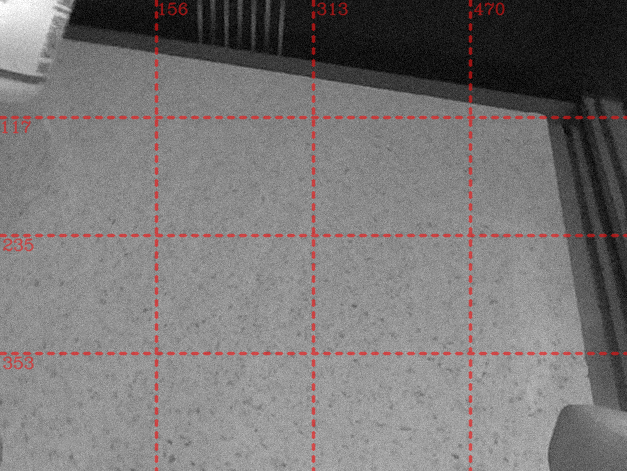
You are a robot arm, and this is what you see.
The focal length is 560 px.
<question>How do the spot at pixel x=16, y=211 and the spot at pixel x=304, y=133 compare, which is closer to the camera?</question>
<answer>the spot at pixel x=16, y=211</answer>
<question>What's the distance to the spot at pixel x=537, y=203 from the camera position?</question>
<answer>50.2 cm</answer>
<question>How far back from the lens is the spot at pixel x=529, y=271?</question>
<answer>43.5 cm</answer>
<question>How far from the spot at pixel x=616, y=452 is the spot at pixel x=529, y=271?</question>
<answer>37.4 cm</answer>
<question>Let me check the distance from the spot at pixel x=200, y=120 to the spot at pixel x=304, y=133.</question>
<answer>10.8 cm</answer>
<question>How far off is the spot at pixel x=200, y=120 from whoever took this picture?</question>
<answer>57.0 cm</answer>
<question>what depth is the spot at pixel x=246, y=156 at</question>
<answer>52.6 cm</answer>
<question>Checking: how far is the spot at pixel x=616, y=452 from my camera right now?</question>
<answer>8.1 cm</answer>
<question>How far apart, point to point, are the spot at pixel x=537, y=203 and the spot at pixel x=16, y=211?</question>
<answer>44.2 cm</answer>
